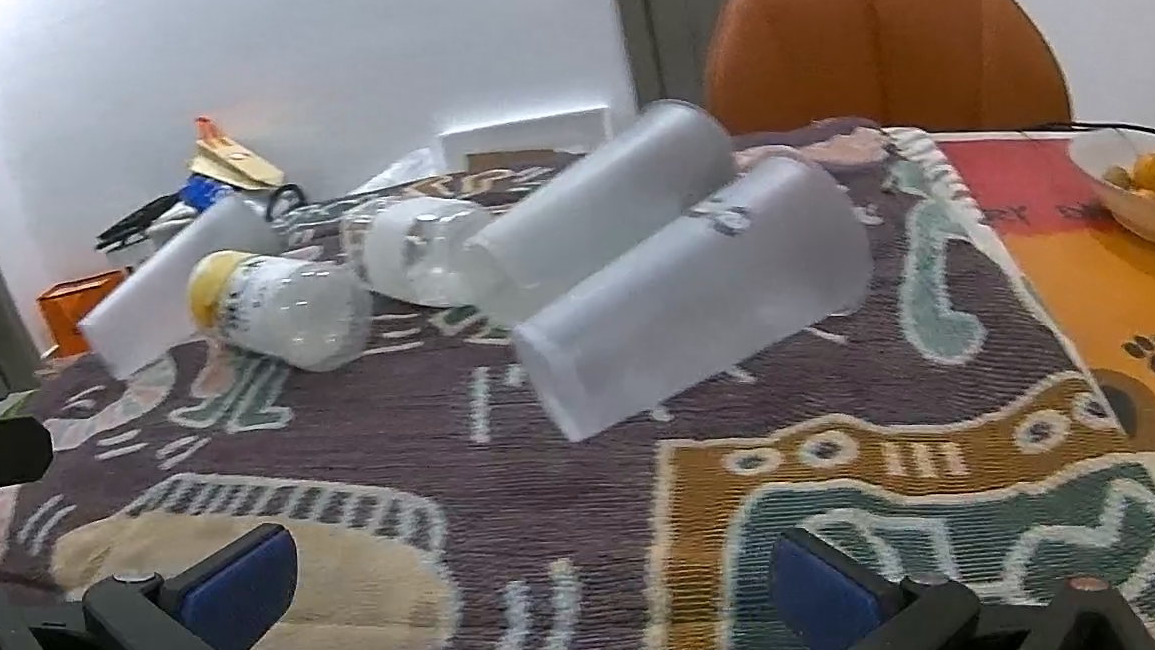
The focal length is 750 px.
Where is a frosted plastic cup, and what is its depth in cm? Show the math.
Location: (774, 255)
Endpoints: (661, 231), (729, 367)
Span in pixels = √((729 - 661)² + (367 - 231)²) = 152 px
Actual span ≈ 6.5 cm
Depth = focal length · actual span / span in pixels = 750 · 6.5 / 152 = 32.1 cm
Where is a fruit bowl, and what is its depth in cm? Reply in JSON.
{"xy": [1112, 147], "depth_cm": 41.2}
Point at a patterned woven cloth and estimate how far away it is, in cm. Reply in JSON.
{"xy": [502, 579], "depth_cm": 24.7}
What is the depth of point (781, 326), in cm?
30.7
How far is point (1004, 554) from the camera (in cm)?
19.4
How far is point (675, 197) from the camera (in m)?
0.430
